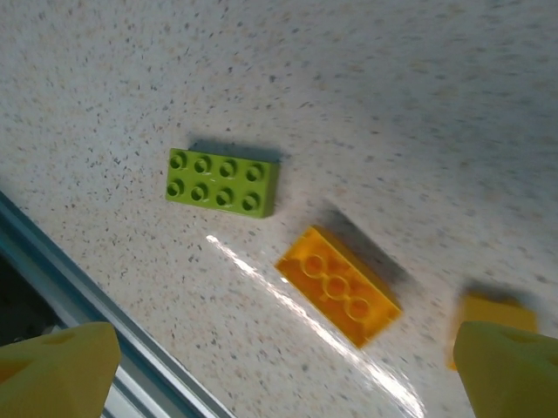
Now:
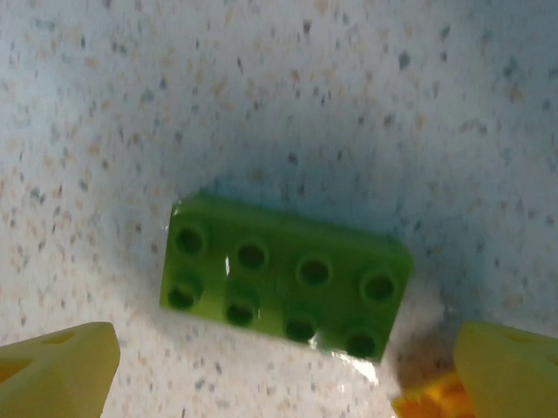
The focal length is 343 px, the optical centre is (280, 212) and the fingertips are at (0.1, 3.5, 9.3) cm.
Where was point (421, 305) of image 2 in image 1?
[296, 200]
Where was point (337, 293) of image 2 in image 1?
[238, 180]
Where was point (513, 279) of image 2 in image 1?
[339, 181]
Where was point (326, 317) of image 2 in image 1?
[234, 193]
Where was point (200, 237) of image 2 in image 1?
[180, 160]
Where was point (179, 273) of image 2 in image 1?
[172, 180]
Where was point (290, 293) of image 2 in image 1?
[218, 183]
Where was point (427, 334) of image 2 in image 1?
[302, 217]
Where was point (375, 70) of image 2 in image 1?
[260, 85]
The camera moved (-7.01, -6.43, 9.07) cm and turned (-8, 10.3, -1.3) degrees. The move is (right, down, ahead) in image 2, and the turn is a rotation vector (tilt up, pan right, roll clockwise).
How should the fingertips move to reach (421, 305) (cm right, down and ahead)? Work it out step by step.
Same point in image 1: (296, 200)
Lens distortion: small
Without the rotation = (296, 200) rotated by (8, -10.3, 1.3) degrees = (235, 151)
Shift in x = 235 - 421 = -186 px
Pixels from centre = 235 - 280 = -45 px
Depth = (focal length * move right - pixels from centre * move ahead) / shift = (343 * (-7.01) - (-45) * 9.07) / (-186) = (-2404.43 - (-408.15)) / (-186) = -1996.28 / (-186) = 10.7 cm
Right of the camera = (x - centre x) * depth / focal length = (421 - 280) * 10.7 / 343 = 4.4 cm
Down from the camera = (y - centre y) * depth / focal length = (305 - 212) * 10.7 / 343 = 2.9 cm
From the fingertips = (right, down, depth) - fingertips = (4.4, 2.9, 10.7) - (0.1, 3.5, 9.3) = (4.3, -0.6, 1.4) cm
Would closing now pinch that exact spot? no
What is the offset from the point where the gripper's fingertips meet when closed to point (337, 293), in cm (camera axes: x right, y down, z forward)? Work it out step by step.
Same point in image 1: (238, 180)
Lens distortion: small
Without the rotation = (238, 180) rotated by (8, -10.3, 1.3) degrees = (173, 127)
Shift in y = 127 - 293 = -166 px
Pixels from centre = 127 - 212 = -85 px
Depth = (focal length * move down - pixels from centre * move ahead) / shift = (343 * (-6.43) - (-85) * 9.07) / (-166) = (-2205.49 - (-770.95)) / (-166) = -1434.54 / (-166) = 8.6 cm
Right of the camera = (x - centre x) * depth / focal length = (337 - 280) * 8.6 / 343 = 1.4 cm
Down from the camera = (y - centre y) * depth / focal length = (293 - 212) * 8.6 / 343 = 2.0 cm
From the fingertips = (right, down, depth) - fingertips = (1.4, 2.0, 8.6) - (0.1, 3.5, 9.3) = (1.3, -1.5, -0.7) cm
Would closing now pinch that exact spot? maybe
